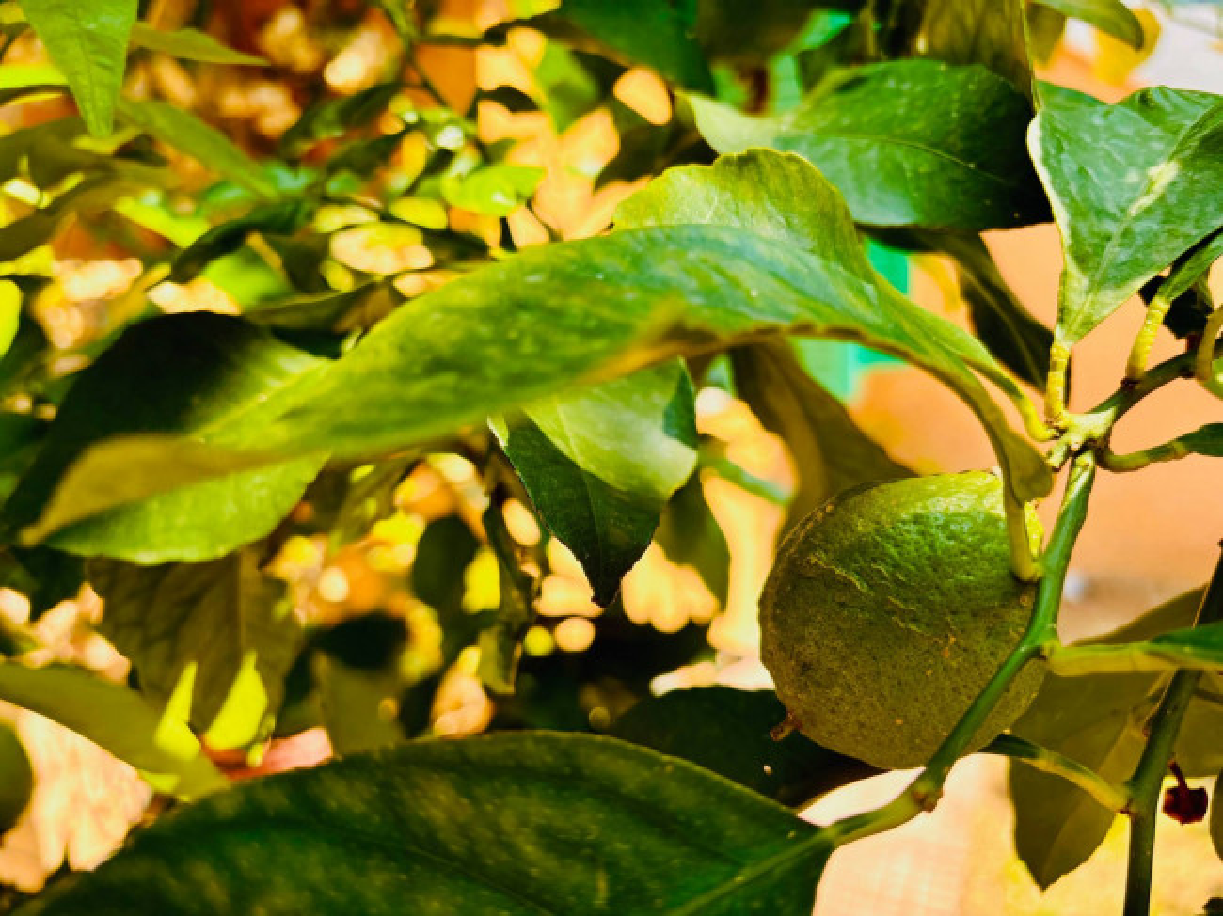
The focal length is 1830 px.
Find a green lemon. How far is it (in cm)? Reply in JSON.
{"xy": [896, 615], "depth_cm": 32.6}
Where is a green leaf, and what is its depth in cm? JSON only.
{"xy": [905, 151], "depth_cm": 38.8}
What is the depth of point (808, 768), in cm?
40.0
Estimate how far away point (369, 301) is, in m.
0.413
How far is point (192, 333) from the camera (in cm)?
36.3
